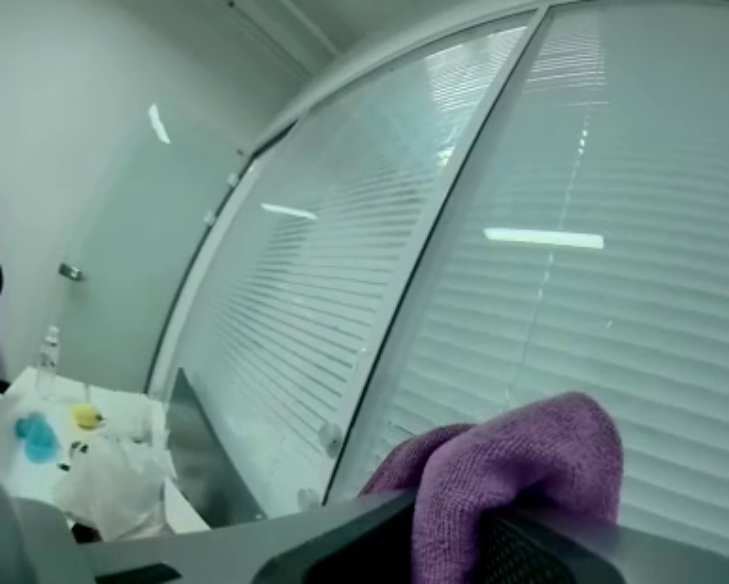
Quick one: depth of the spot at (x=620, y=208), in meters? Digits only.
0.222
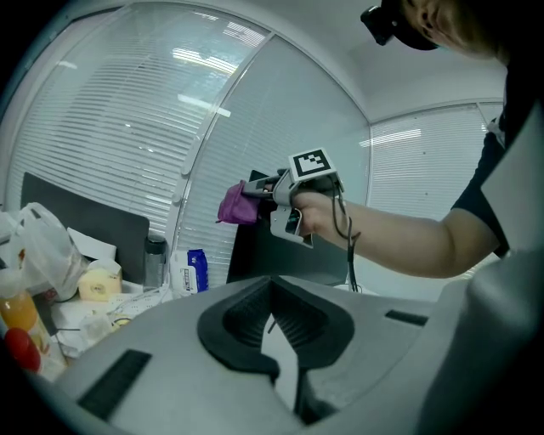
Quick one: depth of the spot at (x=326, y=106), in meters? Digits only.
0.690
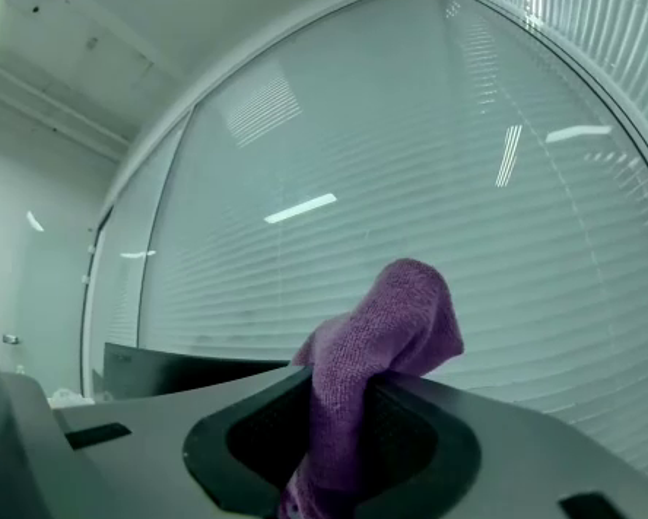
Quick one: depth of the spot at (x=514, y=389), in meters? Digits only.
0.175
